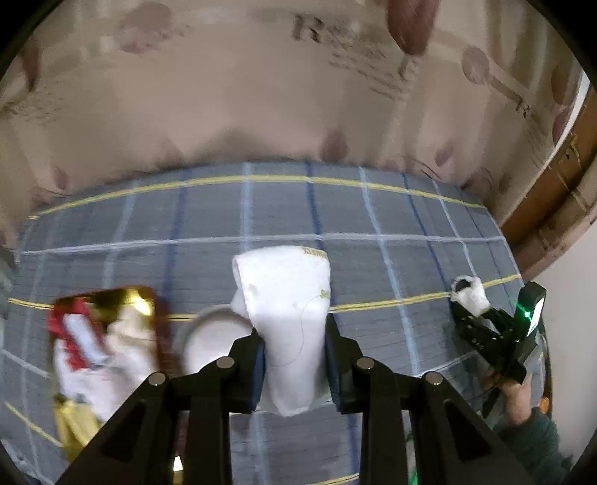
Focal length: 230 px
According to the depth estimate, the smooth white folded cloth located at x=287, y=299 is 9.9 cm from the camera.
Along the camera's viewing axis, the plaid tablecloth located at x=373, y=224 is 36.1 cm out.
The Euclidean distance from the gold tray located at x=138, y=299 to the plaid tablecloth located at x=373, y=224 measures 35.7 cm.
